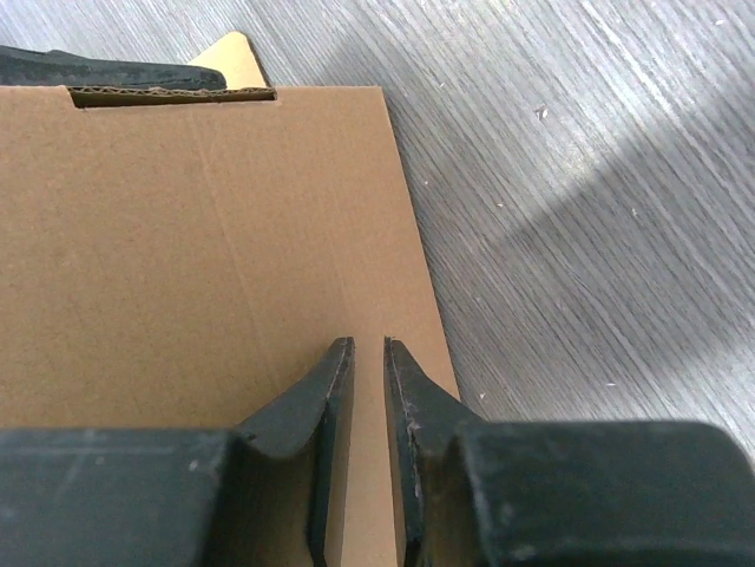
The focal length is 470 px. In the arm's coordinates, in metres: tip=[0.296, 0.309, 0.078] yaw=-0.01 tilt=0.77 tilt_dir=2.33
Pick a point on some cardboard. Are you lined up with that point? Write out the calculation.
Cardboard: at (192, 247)
Going straight down, the gripper lands at: (380, 333)
Offset right in the image ≈ -0.015 m
Offset up in the image ≈ 0.040 m
Image right, in the arm's axes = (cos(yaw), sin(yaw)) = (cos(-0.01), sin(-0.01)) = (1.000, -0.010)
Image up, in the arm's axes = (-sin(yaw), cos(yaw)) = (0.010, 1.000)
Move = offset right × image right + offset up × image up = -0.015 × (1.000, -0.010) + 0.040 × (0.010, 1.000) = (-0.015, 0.040) m
Goal = tip + move = (0.296, 0.309) + (-0.015, 0.040) = (0.281, 0.349) m
Distance to move = √((-0.015)² + 0.040²) = 0.043 m
Lined up (within 0.02 m)? 0.043 ≥ 0.02, so no
